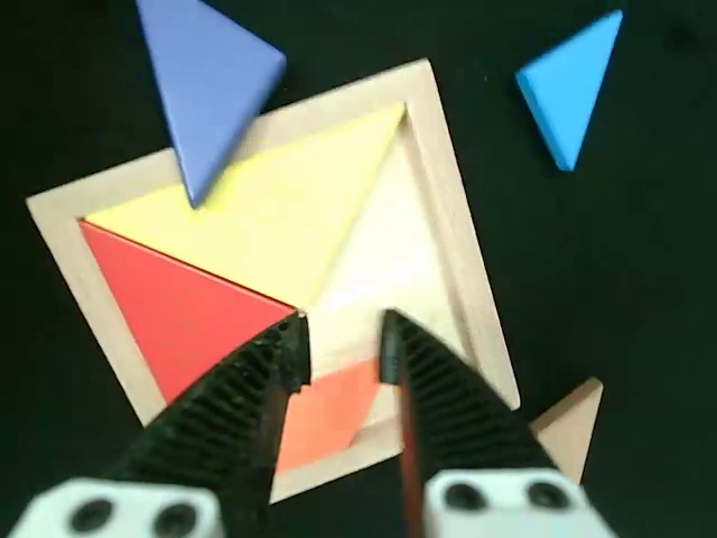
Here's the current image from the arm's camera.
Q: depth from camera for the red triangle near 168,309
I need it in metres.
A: 0.163 metres
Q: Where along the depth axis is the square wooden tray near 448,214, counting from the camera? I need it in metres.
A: 0.172 metres
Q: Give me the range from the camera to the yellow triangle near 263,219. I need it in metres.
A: 0.164 metres
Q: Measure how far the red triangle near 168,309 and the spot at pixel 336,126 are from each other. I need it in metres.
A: 0.079 metres
